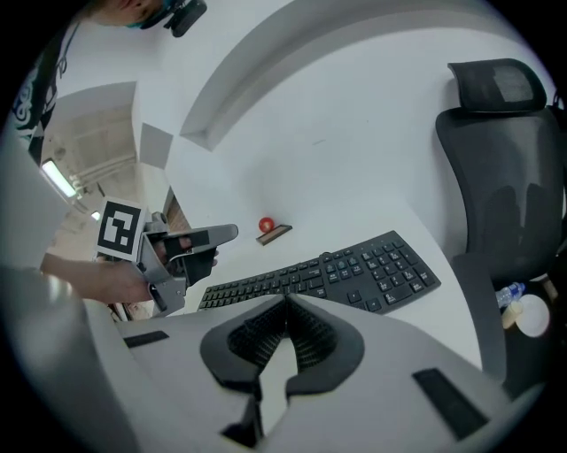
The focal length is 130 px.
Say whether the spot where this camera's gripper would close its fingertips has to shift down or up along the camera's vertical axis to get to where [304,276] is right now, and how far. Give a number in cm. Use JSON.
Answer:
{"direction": "down", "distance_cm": 3.3}

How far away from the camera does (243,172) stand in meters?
0.67

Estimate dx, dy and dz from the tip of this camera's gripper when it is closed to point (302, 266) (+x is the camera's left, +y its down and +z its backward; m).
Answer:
(-0.040, 0.023, -0.138)

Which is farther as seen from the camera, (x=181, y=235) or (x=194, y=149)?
(x=194, y=149)

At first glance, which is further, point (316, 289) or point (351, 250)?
point (351, 250)

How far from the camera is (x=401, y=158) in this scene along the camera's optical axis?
0.32 meters

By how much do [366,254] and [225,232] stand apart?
0.23m

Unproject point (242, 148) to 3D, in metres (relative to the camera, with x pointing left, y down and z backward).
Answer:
(0.215, -0.398, -0.607)

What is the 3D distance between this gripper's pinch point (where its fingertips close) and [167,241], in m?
0.14

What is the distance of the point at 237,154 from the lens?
2.093 ft

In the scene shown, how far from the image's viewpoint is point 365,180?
0.42 m

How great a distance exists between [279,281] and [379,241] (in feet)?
0.64

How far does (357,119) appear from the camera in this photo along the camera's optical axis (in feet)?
1.11

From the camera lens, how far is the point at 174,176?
77.2 cm

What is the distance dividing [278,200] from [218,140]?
518mm

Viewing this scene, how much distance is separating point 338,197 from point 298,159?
223 millimetres

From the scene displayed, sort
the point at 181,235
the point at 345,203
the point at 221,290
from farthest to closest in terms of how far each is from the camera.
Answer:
the point at 345,203 → the point at 221,290 → the point at 181,235

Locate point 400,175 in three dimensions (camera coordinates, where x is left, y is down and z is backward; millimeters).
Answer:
(-383, -170, -350)

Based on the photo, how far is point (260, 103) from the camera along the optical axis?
0.46 meters

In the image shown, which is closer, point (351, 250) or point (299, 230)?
point (351, 250)

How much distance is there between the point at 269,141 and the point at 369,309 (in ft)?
2.09

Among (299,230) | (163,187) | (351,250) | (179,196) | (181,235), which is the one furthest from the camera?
(163,187)

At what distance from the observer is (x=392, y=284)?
0.450ft

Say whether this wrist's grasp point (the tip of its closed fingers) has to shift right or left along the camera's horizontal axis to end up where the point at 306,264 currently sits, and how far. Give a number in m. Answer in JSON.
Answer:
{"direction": "right", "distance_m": 0.047}

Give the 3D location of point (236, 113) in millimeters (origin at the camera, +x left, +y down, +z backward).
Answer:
(236, -558, -525)

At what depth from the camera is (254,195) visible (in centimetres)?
70.8

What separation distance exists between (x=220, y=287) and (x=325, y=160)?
52.7cm
